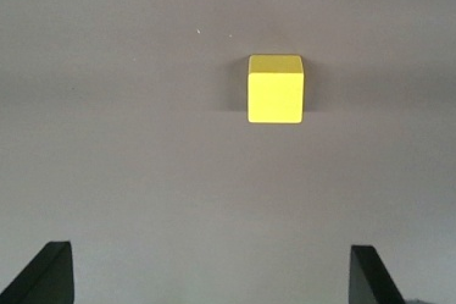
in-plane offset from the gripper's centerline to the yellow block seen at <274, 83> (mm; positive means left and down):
[-38, -31]
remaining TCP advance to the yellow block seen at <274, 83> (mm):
258
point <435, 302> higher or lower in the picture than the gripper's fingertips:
lower
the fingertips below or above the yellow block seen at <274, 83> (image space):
below
